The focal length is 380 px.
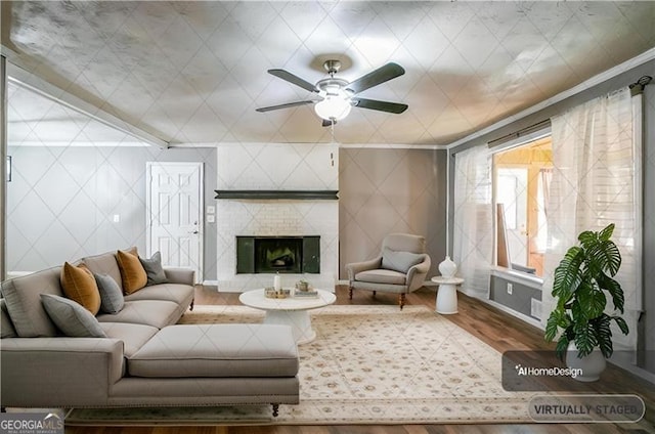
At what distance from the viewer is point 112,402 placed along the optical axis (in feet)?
6.31

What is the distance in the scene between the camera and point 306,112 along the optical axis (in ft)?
13.1

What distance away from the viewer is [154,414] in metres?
2.08

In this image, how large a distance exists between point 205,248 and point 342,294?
7.33ft

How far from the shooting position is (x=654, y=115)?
2.51 m

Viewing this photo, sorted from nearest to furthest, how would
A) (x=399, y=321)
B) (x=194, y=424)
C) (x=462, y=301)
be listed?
(x=194, y=424) → (x=399, y=321) → (x=462, y=301)

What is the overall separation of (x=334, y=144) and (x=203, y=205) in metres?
2.19

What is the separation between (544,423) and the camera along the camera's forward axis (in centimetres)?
206

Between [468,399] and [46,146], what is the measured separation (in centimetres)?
664

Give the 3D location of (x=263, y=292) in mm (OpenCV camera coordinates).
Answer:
(-612, 719, 3672)

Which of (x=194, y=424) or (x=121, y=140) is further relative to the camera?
(x=121, y=140)

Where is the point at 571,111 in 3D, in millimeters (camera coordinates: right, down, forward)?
(2034, -883, 3199)

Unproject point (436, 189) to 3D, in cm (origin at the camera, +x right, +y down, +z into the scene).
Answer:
(170, -42, 598)

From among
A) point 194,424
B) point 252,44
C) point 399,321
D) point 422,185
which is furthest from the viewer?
point 422,185

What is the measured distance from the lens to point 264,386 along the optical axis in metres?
2.01

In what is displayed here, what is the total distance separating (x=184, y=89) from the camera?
326 cm

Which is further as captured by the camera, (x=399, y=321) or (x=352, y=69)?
(x=399, y=321)

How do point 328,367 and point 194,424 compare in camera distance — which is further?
point 328,367

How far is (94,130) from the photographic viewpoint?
492 cm

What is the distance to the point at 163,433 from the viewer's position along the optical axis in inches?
75.5

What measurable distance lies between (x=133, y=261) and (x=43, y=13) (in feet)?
7.04

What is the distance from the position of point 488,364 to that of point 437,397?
2.38 ft

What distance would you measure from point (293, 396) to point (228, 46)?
210cm
